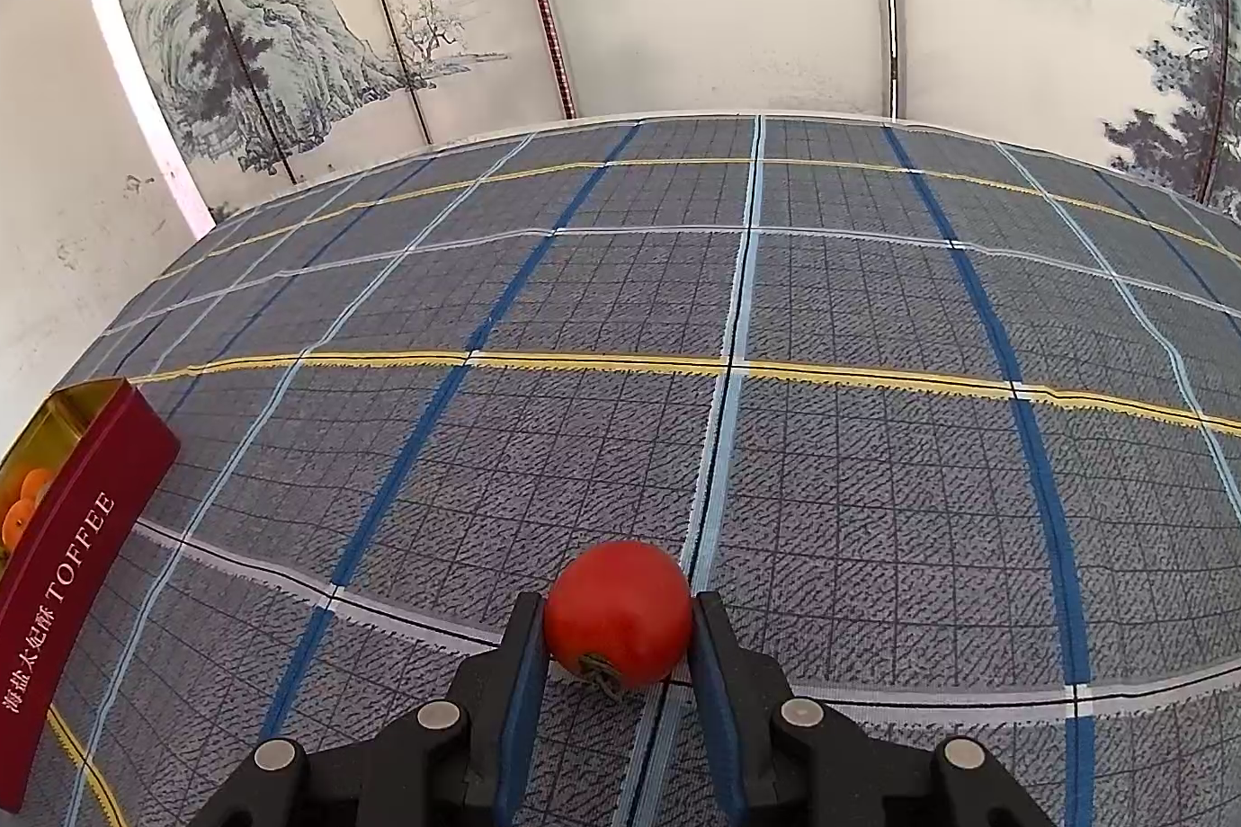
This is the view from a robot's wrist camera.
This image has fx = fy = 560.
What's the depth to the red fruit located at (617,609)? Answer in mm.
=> Roughly 103 mm.
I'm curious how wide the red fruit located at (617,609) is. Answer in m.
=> Maybe 0.029 m.
